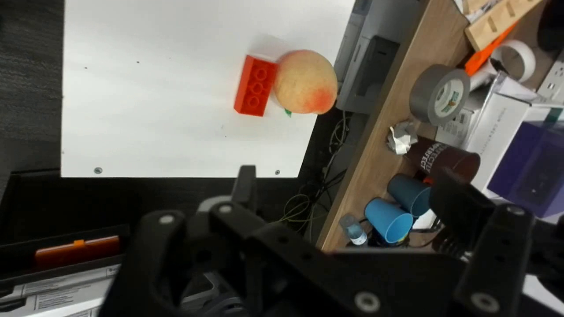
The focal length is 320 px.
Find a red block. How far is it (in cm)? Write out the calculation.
Pixel: (259, 69)
Edges: (248, 114), (262, 60)
Size in pixels = √((262 − 248)² + (114 − 60)²) = 56 px
Physical size ≈ 6.4 cm
Distance = focal length × physical size / size in pixels = 320 × 6.4 / 56 = 36.6 cm
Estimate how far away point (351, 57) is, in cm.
111.9
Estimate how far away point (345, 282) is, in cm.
7.2
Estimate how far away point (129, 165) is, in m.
0.359
